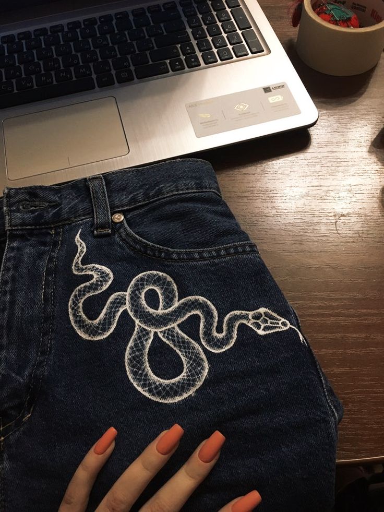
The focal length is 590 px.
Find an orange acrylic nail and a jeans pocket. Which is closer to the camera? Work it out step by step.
Orange acrylic nail: pixel (169, 440), depth ≈ 41.3 cm
Jeans pocket: pixel (183, 228), depth ≈ 48.4 cm
Comparison: 41.3 < 48.4
Closer: orange acrylic nail
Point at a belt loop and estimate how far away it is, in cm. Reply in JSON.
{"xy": [99, 205], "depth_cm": 49.4}
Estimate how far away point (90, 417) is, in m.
0.427
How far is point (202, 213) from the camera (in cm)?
48.9
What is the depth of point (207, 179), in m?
0.507
